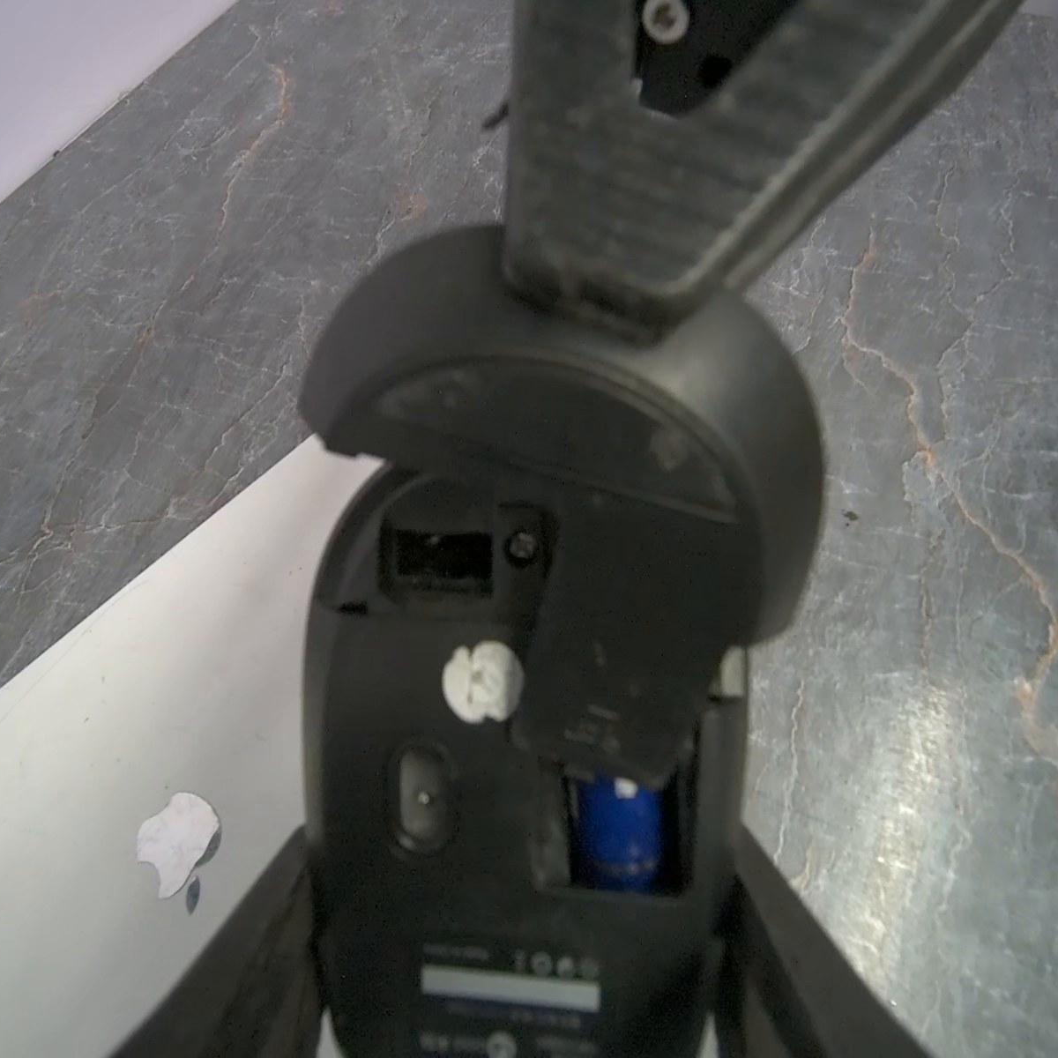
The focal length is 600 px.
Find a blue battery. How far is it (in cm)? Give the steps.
Position in the image: (621, 817)
Edges: (576, 835), (663, 832)
Size in the image = sqrt((663 - 576)^2 + (835 - 832)^2) = 87 px
Physical size ≈ 1.0 cm
Depth = focal length * physical size / size in the image = 600 * 1.0 / 87 = 6.9 cm
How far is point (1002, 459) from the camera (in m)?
0.261
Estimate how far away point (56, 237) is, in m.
0.411
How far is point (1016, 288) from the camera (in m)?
0.299
